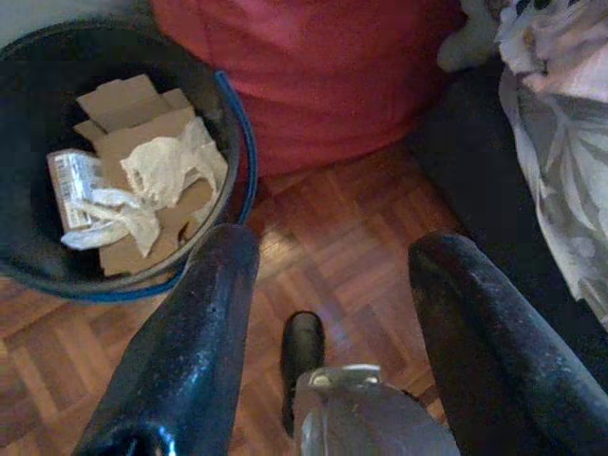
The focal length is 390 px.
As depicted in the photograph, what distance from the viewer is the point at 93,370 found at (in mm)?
625

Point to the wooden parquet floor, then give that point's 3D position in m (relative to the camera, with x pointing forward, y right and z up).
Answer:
(332, 237), at (0.686, 0.050, -0.017)

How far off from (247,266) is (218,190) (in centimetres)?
44.4

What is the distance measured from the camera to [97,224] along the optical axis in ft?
1.602

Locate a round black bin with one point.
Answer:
(28,57)

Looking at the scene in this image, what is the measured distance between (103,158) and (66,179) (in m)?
0.055

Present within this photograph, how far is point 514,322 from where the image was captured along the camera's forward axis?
0.064 meters

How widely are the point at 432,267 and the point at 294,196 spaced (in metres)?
0.616

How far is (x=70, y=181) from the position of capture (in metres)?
0.494

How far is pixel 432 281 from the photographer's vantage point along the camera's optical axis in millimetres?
89

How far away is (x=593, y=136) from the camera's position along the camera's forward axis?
37.4 cm

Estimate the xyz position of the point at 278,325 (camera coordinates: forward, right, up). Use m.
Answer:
(0.652, -0.045, -0.166)

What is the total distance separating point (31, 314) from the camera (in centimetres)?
63.5

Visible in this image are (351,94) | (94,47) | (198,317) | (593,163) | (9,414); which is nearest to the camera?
(198,317)

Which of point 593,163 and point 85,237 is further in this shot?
point 85,237

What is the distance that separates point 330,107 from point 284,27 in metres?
0.161

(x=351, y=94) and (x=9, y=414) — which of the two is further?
(x=9, y=414)

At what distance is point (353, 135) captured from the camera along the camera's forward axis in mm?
623

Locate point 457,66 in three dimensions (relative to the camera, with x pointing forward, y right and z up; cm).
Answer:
(53.6, 21.7, 23.0)
